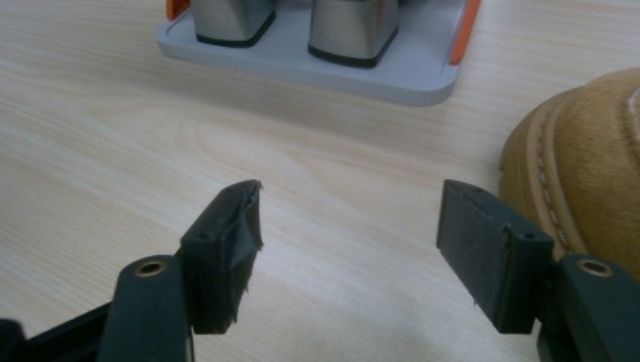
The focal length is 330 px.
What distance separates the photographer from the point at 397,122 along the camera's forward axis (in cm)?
19.8

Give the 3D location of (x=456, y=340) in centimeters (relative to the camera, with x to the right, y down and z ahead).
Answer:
(5.4, 6.3, 12.8)

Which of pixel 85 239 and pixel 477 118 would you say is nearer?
pixel 85 239

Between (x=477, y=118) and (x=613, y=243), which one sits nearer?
(x=613, y=243)

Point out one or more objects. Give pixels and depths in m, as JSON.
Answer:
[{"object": "grey base tray", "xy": [408, 80], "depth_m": 0.202}]

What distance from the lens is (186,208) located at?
0.177 m

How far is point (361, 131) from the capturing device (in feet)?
0.646

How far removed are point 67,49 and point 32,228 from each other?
0.634 ft

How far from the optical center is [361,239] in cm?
15.7

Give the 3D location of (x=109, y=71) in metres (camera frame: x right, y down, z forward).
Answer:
(-0.169, -0.088, 0.263)

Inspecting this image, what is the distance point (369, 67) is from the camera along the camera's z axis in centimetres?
21.3

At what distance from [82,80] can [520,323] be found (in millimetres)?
319

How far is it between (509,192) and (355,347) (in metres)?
0.092

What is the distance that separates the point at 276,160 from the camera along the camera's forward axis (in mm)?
190

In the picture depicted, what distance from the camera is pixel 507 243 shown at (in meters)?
0.069

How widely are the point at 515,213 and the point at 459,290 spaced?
0.249ft

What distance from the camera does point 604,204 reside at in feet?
0.340

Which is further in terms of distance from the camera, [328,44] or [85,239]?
[328,44]
